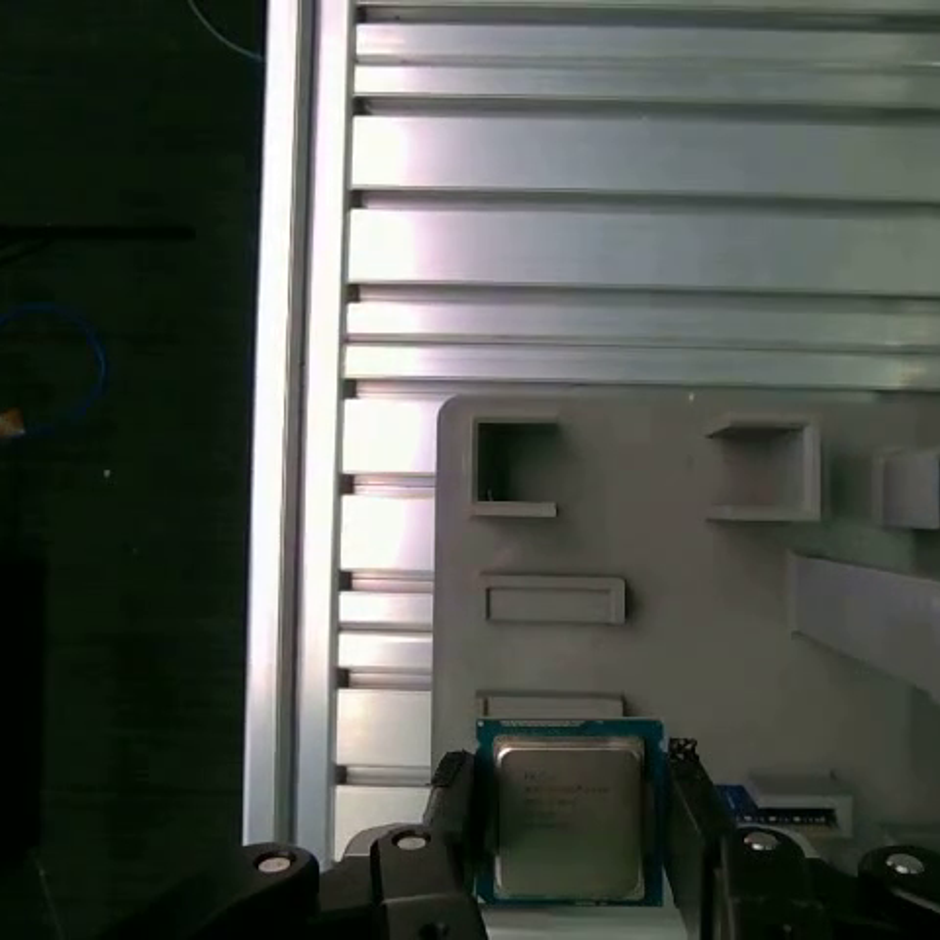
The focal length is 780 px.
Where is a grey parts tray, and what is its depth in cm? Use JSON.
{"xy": [805, 582], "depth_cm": 29.5}
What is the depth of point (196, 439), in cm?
118.5
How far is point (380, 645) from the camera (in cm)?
31.9
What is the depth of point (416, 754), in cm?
31.7
